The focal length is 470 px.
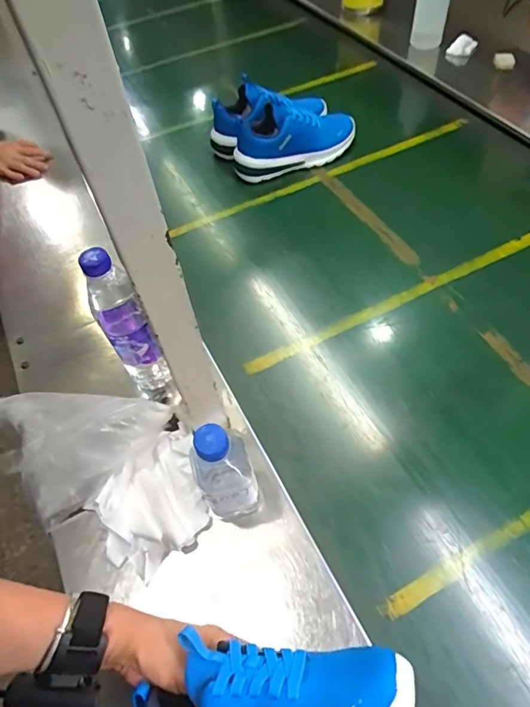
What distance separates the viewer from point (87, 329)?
714 millimetres

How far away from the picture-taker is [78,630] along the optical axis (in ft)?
1.15

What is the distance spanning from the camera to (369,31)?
1276mm

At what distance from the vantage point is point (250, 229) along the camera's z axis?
891mm

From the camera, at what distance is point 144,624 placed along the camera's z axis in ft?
1.22

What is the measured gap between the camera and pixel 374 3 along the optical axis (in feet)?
4.00

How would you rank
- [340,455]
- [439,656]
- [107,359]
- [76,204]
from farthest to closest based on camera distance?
[76,204] > [107,359] > [340,455] > [439,656]

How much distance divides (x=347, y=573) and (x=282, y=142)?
2.395 feet

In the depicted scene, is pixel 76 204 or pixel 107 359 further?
pixel 76 204

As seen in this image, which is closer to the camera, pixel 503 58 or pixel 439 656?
pixel 439 656

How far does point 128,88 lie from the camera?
3.717 feet

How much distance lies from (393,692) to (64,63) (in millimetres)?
409

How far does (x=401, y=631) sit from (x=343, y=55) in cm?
141.1

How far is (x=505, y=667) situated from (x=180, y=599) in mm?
334

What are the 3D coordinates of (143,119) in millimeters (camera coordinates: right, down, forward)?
(-283, -542, 1085)

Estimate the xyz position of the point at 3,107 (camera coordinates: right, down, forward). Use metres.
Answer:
(-0.751, -0.706, 1.343)

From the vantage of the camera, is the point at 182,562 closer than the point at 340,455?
Yes

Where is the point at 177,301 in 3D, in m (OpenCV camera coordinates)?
(-0.074, -0.044, 0.395)

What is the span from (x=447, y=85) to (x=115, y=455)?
1212 millimetres

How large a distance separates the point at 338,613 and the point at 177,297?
0.36 meters

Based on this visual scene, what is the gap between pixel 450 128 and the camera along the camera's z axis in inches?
37.94

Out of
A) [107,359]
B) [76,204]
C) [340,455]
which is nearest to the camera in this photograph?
[340,455]

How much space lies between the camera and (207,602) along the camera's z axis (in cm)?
50.2
